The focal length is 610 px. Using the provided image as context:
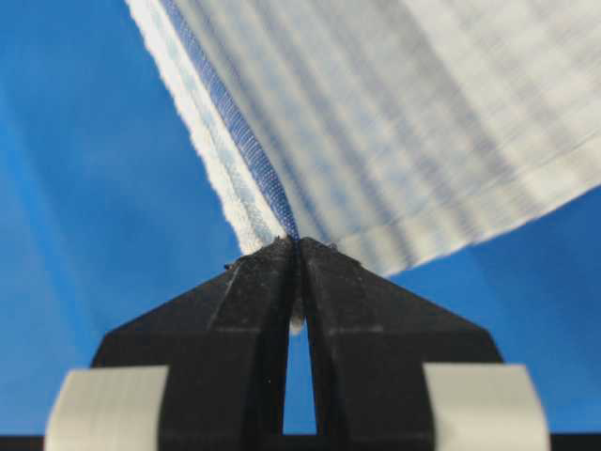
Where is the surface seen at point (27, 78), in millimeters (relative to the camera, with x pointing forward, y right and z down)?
(291, -129, -74)

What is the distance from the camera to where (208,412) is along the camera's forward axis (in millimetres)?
72

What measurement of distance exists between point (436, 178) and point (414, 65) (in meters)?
0.047

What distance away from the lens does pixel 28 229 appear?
281 mm

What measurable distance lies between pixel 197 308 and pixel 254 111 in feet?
0.574

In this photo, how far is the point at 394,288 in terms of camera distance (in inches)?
4.32

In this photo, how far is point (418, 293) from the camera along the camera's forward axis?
9.18 inches

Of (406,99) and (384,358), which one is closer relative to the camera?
(384,358)

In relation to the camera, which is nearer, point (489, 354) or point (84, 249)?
point (489, 354)

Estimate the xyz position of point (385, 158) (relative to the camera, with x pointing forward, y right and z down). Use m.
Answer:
(0.242, 0.035, -0.030)

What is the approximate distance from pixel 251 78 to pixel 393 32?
0.062 m

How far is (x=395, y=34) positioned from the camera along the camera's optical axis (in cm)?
24.8

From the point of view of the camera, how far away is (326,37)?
25.6 cm

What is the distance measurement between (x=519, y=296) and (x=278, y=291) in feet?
0.471

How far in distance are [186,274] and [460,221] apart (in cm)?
11.4

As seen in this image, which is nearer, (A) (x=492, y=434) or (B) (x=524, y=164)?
(A) (x=492, y=434)

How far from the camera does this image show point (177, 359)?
0.260ft

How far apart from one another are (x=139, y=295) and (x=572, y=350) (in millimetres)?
173

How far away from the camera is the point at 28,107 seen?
0.948 feet

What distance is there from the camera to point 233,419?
2.80 inches

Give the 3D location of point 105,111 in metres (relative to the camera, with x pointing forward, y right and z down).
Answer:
(0.277, -0.087, -0.056)
